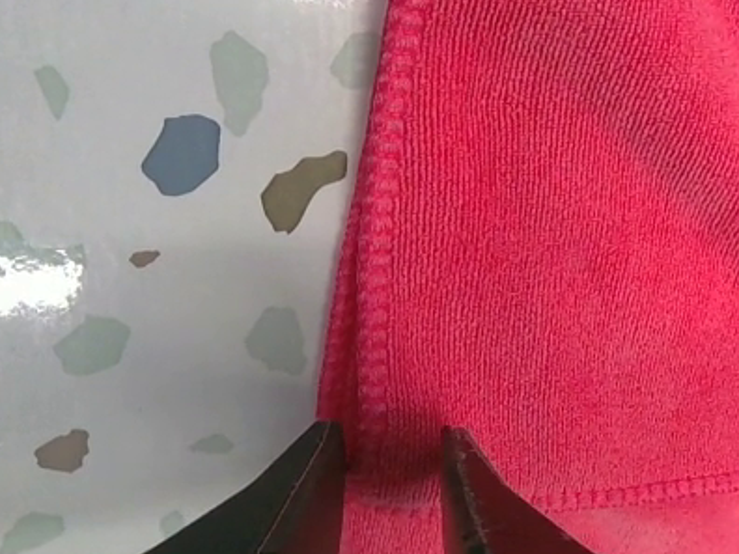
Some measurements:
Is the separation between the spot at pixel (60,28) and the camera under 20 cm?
Yes

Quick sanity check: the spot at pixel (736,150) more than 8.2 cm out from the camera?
Yes

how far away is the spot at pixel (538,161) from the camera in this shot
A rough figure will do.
15 cm

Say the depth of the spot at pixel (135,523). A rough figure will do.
16 cm

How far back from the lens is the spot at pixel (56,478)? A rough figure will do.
15 cm

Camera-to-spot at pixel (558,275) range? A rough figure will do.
15 cm

